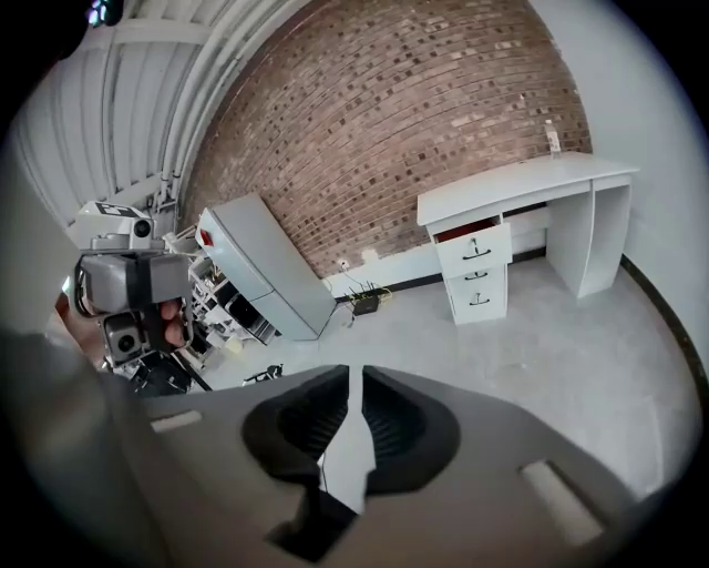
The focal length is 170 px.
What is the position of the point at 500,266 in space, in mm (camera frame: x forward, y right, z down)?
(677, 722, -81)

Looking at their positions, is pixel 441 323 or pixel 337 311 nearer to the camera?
pixel 441 323

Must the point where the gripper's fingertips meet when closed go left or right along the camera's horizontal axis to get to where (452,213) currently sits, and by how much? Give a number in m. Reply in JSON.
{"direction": "right", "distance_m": 0.383}

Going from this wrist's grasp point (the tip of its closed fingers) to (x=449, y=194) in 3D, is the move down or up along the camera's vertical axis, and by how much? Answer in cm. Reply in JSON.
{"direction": "up", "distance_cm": 53.2}

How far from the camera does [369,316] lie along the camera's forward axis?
1564 millimetres

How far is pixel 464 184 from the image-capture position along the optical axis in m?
0.788

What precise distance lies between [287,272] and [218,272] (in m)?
1.178

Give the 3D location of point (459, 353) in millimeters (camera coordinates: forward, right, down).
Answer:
(858, 618, 417)

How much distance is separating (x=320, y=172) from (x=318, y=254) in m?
0.815

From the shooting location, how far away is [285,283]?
1.483 m

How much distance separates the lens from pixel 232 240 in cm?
112.9

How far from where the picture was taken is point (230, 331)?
2555 millimetres

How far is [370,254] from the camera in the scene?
1548 mm

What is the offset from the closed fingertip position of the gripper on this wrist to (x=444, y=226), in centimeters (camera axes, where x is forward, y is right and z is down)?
(56.0, 40.3, -30.1)

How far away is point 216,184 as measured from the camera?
1.513m

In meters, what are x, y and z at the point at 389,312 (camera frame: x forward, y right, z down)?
(1.469, 0.308, 0.262)

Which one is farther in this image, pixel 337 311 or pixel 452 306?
pixel 337 311

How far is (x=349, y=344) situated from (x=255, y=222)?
1378mm

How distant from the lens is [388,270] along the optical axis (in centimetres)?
156.8

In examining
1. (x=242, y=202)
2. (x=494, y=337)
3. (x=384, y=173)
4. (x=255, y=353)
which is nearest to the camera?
(x=494, y=337)

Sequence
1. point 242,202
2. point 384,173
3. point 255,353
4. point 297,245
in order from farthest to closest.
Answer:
point 255,353 → point 297,245 → point 242,202 → point 384,173

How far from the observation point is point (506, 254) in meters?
0.546

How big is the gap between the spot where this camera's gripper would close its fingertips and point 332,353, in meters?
1.445

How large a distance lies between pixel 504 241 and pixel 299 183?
1493 mm

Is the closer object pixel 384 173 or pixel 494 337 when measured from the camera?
pixel 494 337

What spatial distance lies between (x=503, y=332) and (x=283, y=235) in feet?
6.388

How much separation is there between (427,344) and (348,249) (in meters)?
1.071
